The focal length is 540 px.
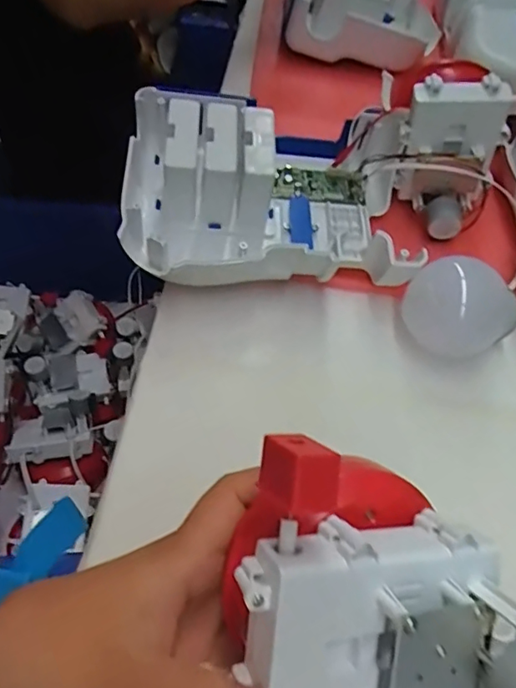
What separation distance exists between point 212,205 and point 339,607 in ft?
0.824

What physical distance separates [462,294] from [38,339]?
1.696 feet

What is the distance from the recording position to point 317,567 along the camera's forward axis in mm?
156

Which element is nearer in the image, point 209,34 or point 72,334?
point 72,334

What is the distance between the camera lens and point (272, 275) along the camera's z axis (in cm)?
33.2

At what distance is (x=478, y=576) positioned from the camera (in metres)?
0.176

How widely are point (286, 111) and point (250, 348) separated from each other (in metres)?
0.249

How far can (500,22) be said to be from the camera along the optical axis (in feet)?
1.462

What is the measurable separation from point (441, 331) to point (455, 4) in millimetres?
362

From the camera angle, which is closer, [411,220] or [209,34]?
[411,220]

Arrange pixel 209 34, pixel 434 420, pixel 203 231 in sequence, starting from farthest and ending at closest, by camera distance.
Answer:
pixel 209 34 → pixel 203 231 → pixel 434 420

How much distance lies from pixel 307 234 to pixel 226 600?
0.239m

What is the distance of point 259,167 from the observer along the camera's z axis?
323 mm

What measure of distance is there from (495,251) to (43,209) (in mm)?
504

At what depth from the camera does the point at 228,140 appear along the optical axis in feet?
1.067

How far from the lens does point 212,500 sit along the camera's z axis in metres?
0.207

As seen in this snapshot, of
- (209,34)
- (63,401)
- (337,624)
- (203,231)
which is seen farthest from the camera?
(209,34)

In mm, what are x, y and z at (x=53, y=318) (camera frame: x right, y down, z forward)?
(-252, -31, 663)

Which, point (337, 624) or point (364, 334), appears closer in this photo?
point (337, 624)

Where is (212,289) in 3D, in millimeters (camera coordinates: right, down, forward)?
(-28, -34, 333)

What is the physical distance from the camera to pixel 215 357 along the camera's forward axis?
0.313 meters

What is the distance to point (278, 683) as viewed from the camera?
0.512 feet

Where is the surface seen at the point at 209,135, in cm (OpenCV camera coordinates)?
(-3.0, -12.8, 32.9)
